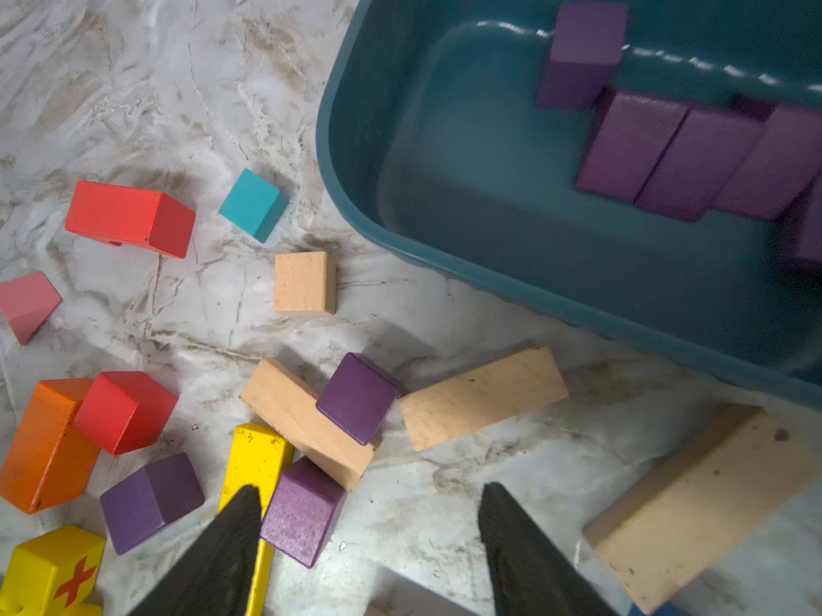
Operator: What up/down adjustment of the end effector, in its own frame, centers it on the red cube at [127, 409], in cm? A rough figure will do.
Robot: For the arm to point straight at the red cube at [127, 409], its up/down shift in the gripper's own frame is 4 cm down.
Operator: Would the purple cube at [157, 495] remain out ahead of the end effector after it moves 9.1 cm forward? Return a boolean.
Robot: false
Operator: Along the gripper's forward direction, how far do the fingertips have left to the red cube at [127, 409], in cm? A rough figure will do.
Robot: 7 cm forward.
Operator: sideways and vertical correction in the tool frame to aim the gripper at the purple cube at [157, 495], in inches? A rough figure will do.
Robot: The gripper should go 4 in to the left and 3 in down.
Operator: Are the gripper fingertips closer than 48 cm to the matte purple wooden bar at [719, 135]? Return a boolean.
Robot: true
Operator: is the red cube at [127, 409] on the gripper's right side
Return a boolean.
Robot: false
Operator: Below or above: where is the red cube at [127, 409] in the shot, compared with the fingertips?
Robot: The red cube at [127, 409] appears above the fingertips in the shot.
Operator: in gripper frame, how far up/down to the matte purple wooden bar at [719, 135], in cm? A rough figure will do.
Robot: Go 8 cm up.
